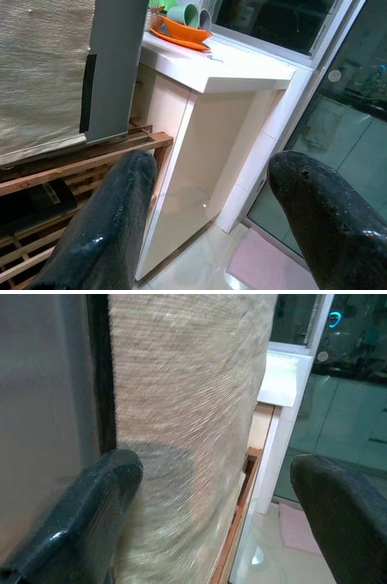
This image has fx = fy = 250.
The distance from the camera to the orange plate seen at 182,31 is 761 mm.
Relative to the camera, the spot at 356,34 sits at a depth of 879 mm.
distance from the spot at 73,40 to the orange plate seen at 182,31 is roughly 528 mm
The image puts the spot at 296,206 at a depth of 80 mm.
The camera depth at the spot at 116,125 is 440 mm.
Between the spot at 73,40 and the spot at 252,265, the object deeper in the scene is the spot at 252,265.
